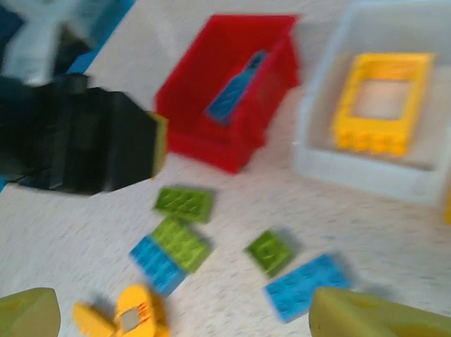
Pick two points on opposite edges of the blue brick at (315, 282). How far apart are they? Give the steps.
Real size ≈ 6.2 cm
Edge pixels: (274, 305), (340, 269)
Apparent size = √((340 - 274)² + (305 - 269)²) = 75 px
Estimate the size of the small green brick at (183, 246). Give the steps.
Real size ≈ 6.5 cm
Edge pixels: (159, 224), (202, 263)
Apparent size = √((202 - 159)² + (263 - 224)²) = 58 px
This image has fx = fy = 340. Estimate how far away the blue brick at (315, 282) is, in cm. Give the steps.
Distance from the camera = focal length · real size / apparent size = 340 · 6.2 / 75 = 28.1 cm
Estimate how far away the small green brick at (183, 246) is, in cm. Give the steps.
Distance from the camera = focal length · real size / apparent size = 340 · 6.5 / 58 = 38.1 cm
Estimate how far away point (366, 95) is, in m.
0.365
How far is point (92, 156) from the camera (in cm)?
18.7
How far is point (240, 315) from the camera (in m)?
0.315
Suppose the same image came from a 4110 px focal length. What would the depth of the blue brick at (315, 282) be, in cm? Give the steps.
Distance from the camera = focal length · real size / apparent size = 4110 · 6.2 / 75 = 339.8 cm
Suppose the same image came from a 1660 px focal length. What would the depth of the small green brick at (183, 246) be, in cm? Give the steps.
Distance from the camera = focal length · real size / apparent size = 1660 · 6.5 / 58 = 186.0 cm
